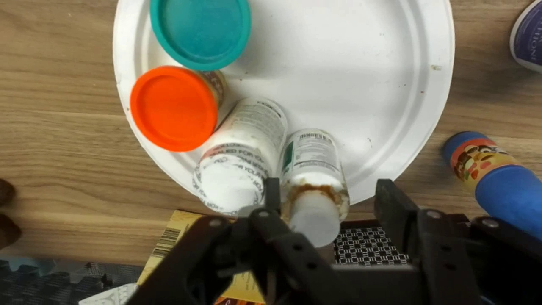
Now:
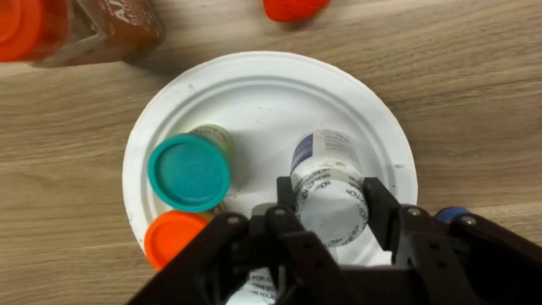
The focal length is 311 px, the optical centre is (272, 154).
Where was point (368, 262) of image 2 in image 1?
[369, 176]
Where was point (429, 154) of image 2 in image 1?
[467, 65]
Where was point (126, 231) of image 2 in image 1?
[111, 100]
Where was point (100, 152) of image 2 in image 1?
out of view
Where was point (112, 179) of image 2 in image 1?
[101, 32]
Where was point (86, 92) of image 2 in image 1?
out of view
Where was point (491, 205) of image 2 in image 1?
[511, 136]
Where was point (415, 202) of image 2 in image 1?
[439, 114]
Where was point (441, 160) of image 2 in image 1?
[477, 75]
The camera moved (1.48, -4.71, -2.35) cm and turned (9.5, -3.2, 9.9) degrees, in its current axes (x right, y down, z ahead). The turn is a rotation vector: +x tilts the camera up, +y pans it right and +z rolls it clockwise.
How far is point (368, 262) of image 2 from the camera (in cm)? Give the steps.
Same point in image 1: (369, 176)
Lens distortion: small
Corrected for the turn = (369, 176) rotated by (-9.5, 3.2, -9.9) degrees = (398, 210)
Shift in y = 210 - 262 = -52 px
Pixels from centre = 210 - 154 = 56 px
Depth = (focal length × move down - pixels from centre × move ahead) / shift = (311 × (-4.71) - 56 × (-2.35)) / (-52) = (-1464.81 - (-131.6)) / (-52) = -1333.21 / (-52) = 25.6 cm
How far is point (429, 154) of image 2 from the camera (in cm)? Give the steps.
Same point in image 1: (467, 65)
Lens distortion: small
Corrected for the turn = (467, 65) rotated by (-9.5, 3.2, -9.9) degrees = (469, 83)
Shift in y = 83 - 154 = -71 px
Pixels from centre = 83 - 154 = -71 px
Depth = (focal length × move down - pixels from centre × move ahead) / shift = (311 × (-4.71) - (-71) × (-2.35)) / (-71) = (-1464.81 - 166.85) / (-71) = -1631.66 / (-71) = 23.0 cm
